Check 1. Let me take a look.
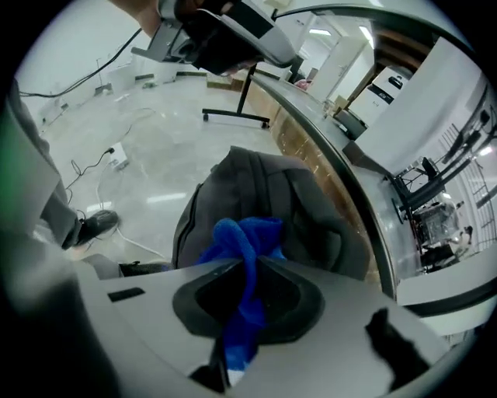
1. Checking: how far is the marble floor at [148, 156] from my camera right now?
504 mm
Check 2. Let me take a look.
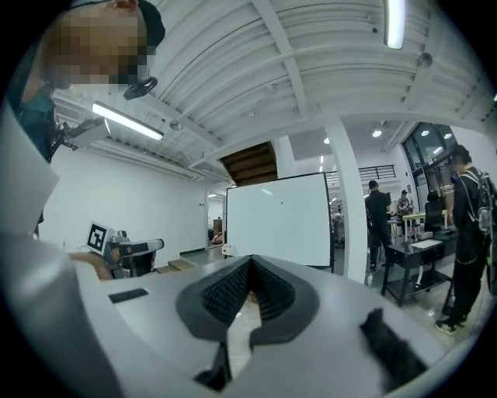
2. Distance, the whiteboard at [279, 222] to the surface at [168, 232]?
2773 mm
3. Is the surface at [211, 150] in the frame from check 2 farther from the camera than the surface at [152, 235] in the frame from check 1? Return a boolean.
True
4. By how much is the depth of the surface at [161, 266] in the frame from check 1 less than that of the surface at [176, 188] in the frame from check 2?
2508 mm
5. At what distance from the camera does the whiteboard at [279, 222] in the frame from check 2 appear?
1124 mm
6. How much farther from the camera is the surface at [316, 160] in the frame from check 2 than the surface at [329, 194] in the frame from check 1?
3218 mm
